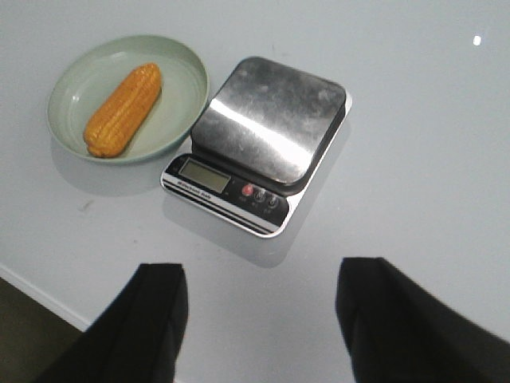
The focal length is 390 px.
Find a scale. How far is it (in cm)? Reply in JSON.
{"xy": [247, 163], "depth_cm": 40.3}
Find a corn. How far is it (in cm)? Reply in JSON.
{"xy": [114, 124], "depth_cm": 43.5}
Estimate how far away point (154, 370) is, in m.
0.074
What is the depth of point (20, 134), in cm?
49.4
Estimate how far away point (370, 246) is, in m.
0.388
